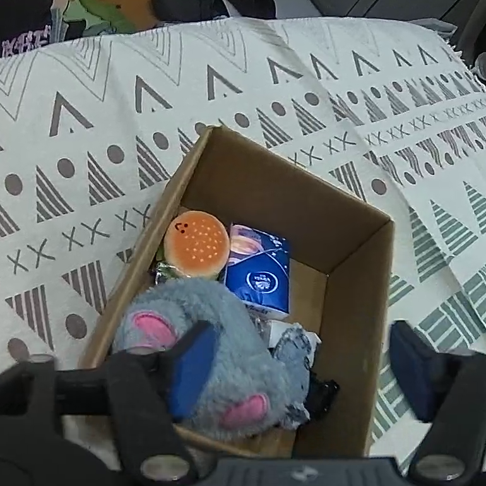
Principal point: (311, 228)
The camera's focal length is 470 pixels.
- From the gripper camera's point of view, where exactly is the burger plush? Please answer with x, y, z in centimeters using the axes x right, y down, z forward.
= -7.4, 2.0, 32.4
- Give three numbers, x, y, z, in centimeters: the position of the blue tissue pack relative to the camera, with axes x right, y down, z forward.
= -3.3, 4.3, 34.1
